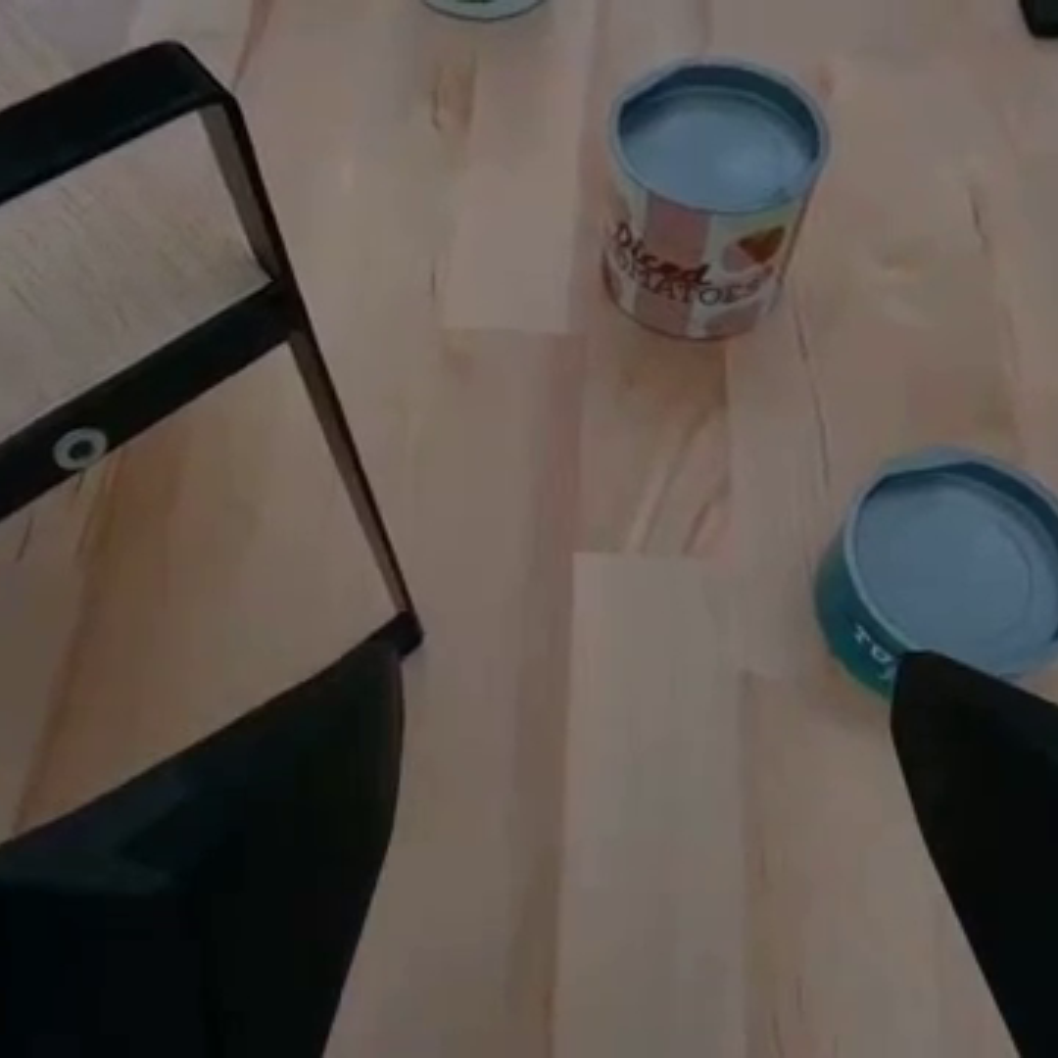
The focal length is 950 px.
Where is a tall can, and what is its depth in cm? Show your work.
Location: (715, 127)
Edges: (710, 337), (721, 61)
Apparent size = √((721 − 710)² + (337 − 61)²) = 276 px
Actual size ≈ 8.3 cm
Distance from the camera = focal length × actual size / apparent size = 950 × 8.3 / 276 = 28.6 cm
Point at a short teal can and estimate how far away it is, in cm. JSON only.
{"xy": [959, 556], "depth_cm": 24.9}
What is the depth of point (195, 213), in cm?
11.8
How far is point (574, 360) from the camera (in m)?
0.306
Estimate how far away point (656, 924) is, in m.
0.231
